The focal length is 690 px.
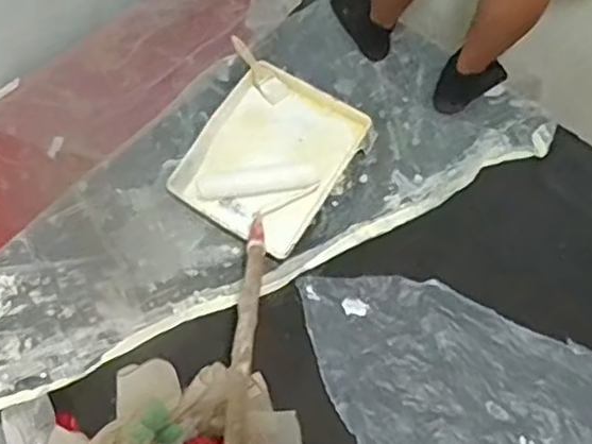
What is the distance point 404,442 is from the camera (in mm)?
1214

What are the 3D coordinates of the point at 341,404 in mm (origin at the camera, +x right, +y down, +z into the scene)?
(82, 329, 1257)

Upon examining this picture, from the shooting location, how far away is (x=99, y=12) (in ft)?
5.847

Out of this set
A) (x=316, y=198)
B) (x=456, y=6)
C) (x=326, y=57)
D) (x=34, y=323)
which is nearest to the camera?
(x=34, y=323)

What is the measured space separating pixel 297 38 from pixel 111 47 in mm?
477

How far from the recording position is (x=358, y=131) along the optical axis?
147.3 centimetres

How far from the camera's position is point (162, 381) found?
3.467ft

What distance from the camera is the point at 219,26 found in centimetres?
180.0

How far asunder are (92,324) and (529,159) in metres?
0.930

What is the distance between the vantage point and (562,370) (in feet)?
4.146

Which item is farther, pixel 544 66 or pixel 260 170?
pixel 544 66

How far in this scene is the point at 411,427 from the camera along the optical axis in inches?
48.40

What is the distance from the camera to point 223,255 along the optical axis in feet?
4.551

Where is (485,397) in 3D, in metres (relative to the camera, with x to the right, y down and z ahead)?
(0.335, 0.312, 1.250)

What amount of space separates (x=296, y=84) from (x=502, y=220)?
0.521 meters

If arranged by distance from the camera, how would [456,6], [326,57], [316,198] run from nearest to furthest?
[316,198], [326,57], [456,6]

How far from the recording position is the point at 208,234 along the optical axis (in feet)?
4.598

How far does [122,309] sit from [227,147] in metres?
0.412

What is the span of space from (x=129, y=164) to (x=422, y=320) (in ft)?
2.193

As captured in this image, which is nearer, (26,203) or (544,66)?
(26,203)

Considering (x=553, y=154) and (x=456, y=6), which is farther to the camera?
(x=456, y=6)

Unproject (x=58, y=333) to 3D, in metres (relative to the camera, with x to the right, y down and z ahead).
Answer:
(-0.452, 0.212, 1.305)

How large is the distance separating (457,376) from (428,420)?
96mm
